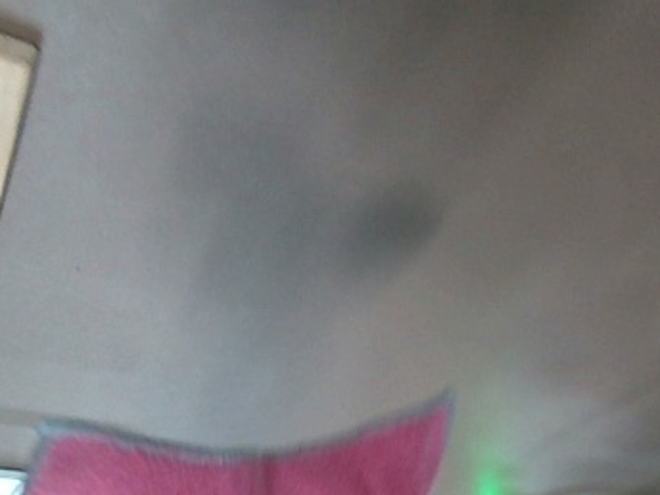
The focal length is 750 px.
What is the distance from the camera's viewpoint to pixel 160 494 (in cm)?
30.1

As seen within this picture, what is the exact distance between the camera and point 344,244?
512 millimetres

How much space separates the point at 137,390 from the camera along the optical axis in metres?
0.666

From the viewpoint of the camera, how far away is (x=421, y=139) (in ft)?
1.427

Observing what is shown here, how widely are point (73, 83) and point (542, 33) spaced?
0.248 meters

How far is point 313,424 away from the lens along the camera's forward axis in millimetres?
724

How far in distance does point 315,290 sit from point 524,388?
24.5 centimetres

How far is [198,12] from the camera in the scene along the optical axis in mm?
375

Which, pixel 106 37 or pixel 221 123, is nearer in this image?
pixel 106 37

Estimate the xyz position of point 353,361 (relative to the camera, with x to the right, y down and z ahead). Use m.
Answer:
(0.021, 0.097, 0.633)

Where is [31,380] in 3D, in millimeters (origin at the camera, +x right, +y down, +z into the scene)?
(-248, 112, 651)

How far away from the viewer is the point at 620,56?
15.12 inches

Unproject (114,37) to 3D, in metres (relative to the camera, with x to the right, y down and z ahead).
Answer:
(-0.107, -0.105, 0.388)

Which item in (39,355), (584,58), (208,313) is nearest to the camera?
(584,58)

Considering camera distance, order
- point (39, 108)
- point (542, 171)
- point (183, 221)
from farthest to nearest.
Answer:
1. point (183, 221)
2. point (542, 171)
3. point (39, 108)

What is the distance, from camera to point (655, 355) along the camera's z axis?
2.058ft

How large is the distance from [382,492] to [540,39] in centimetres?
24.1

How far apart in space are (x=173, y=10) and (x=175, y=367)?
345 millimetres

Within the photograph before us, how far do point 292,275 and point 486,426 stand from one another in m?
0.311

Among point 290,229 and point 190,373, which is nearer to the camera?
point 290,229

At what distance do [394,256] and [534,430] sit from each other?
1.081ft

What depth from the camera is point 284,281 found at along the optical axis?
544 millimetres

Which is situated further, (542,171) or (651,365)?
(651,365)
